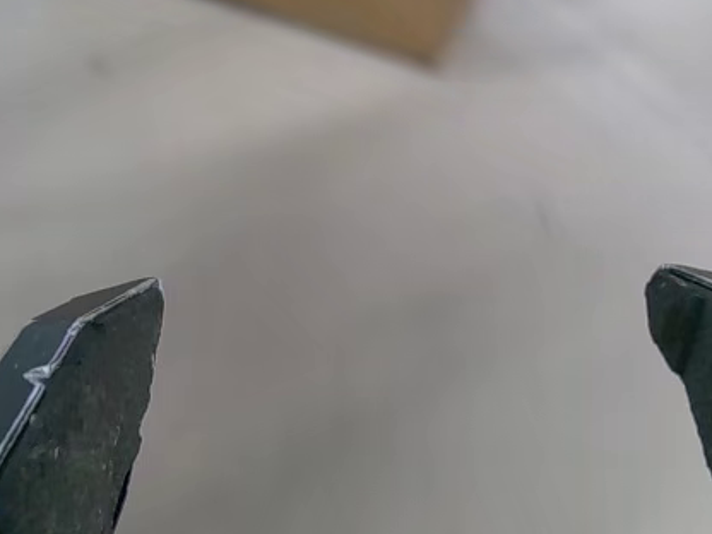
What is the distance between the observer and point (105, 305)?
0.274ft

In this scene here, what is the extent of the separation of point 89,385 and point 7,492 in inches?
0.67

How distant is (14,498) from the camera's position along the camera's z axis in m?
0.062

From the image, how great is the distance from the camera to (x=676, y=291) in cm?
9.7

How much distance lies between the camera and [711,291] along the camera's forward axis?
0.089 metres

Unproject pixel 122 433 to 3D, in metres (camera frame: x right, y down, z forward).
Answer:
(-0.029, 0.021, 0.086)

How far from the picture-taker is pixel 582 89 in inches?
11.66

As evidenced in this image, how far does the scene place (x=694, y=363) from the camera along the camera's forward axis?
3.74 inches

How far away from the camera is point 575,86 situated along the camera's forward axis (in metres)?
0.297

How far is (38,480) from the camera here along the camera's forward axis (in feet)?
0.215

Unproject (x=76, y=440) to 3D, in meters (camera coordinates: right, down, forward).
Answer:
(-0.030, 0.018, 0.073)

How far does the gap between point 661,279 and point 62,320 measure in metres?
0.082

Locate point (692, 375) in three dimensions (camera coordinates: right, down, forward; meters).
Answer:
(0.047, 0.015, 0.096)

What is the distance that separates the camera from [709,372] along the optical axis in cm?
9.1
